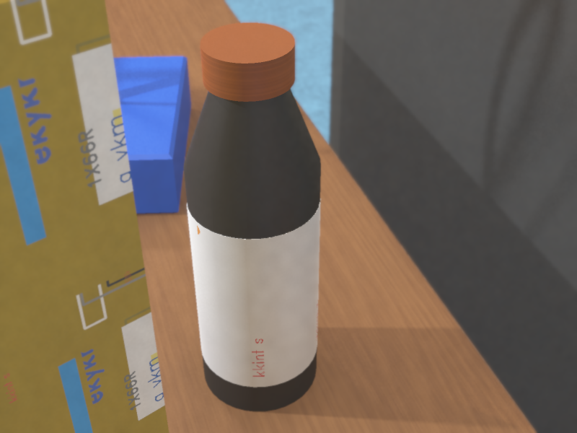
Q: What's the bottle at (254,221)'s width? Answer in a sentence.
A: The span of the bottle at (254,221) from edge to edge is 4.6 centimeters.
